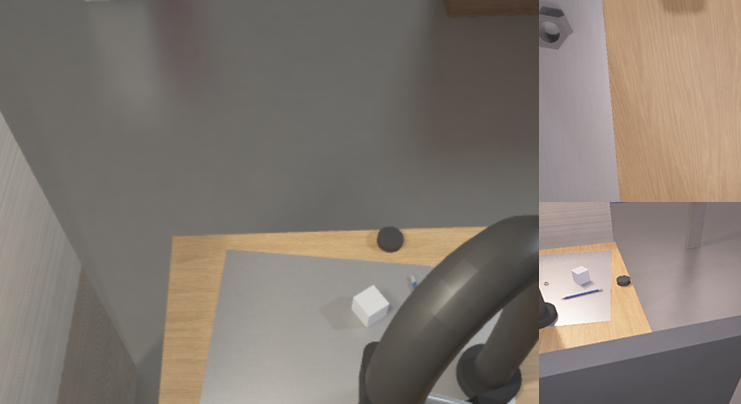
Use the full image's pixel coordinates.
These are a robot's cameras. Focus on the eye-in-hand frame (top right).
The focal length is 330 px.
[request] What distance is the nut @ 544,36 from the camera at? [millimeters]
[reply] The nut @ 544,36 lies at roughly 281 mm from the camera.
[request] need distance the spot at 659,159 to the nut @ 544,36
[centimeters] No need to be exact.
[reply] The Euclidean distance from the spot at 659,159 to the nut @ 544,36 measures 15 cm.
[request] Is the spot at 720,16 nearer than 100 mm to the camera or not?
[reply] no
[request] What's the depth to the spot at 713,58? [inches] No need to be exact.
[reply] The spot at 713,58 has a depth from the camera of 11 in.
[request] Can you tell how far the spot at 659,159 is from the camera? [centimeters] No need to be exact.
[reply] The z-distance from the camera to the spot at 659,159 is 32 cm.
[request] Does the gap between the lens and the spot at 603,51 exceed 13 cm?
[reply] yes
